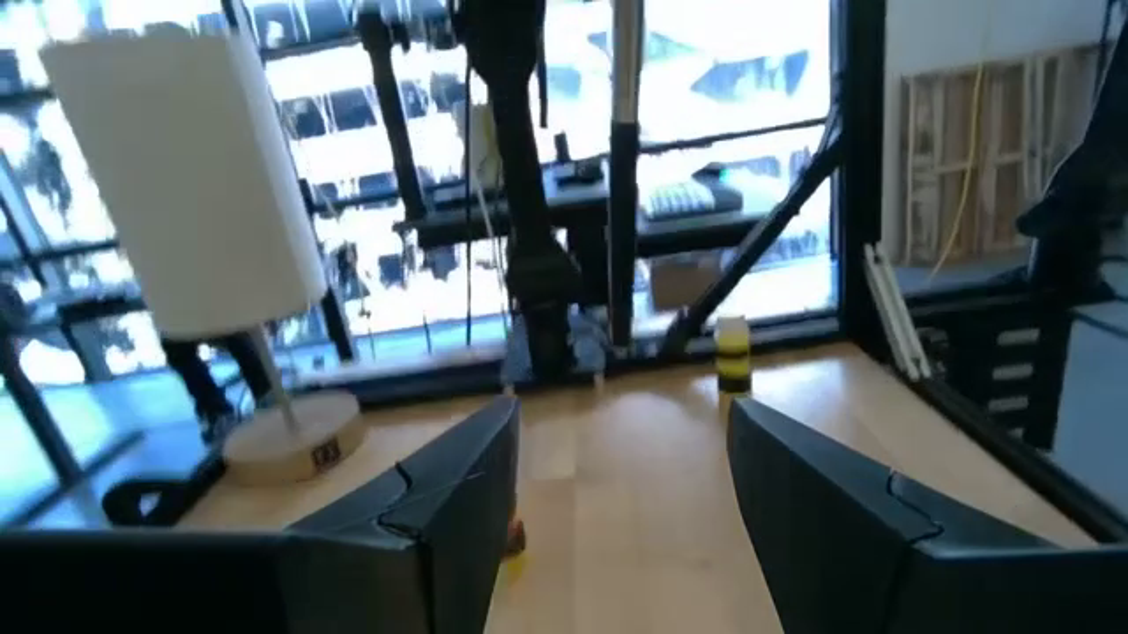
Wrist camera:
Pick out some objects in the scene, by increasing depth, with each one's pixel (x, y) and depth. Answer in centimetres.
white table lamp: [178, 132], 46.5 cm
yellow and black bottle: [732, 335], 55.3 cm
wooden crate: [1033, 111], 283.4 cm

